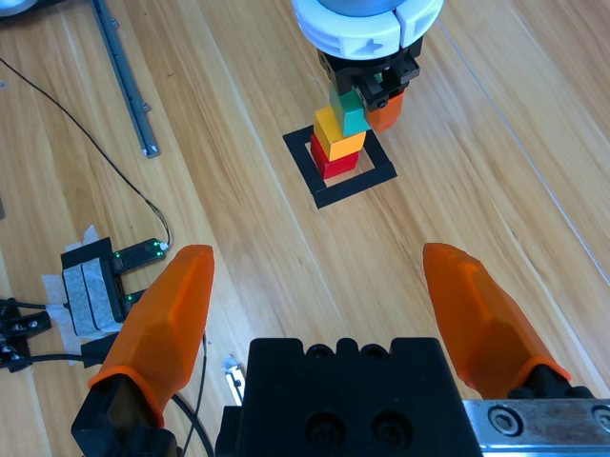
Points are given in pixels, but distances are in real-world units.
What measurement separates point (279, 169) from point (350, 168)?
82 mm

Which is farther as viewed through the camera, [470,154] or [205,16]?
[205,16]

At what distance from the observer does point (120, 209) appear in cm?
42.6

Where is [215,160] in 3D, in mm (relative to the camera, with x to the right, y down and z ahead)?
(-105, -90, 442)

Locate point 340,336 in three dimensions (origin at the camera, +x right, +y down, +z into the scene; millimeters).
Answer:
(38, 105, 393)

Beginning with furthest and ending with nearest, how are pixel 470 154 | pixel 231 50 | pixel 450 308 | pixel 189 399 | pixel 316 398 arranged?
pixel 231 50 > pixel 470 154 > pixel 189 399 > pixel 450 308 > pixel 316 398

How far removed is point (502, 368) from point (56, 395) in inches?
16.94

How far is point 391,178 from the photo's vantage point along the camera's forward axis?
438 millimetres

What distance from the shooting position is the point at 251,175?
43.8 cm

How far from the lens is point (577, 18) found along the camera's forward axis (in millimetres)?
496

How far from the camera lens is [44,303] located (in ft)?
1.307

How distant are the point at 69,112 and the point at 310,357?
50.8 cm

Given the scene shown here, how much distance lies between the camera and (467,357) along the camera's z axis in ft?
0.376

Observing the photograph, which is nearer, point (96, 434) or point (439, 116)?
point (96, 434)

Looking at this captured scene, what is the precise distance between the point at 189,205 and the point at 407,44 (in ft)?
0.980

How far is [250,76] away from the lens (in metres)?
0.471

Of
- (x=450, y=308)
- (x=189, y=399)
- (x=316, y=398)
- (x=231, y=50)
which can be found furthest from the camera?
(x=231, y=50)

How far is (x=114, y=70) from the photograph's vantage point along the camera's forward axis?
0.456 meters

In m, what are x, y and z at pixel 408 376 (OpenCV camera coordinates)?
(0.021, 0.029, 0.076)

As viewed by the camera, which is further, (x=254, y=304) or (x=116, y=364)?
(x=254, y=304)

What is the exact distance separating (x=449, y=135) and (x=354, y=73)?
0.242m

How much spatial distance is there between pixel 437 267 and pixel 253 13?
19.18 inches

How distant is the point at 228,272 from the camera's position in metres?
0.409
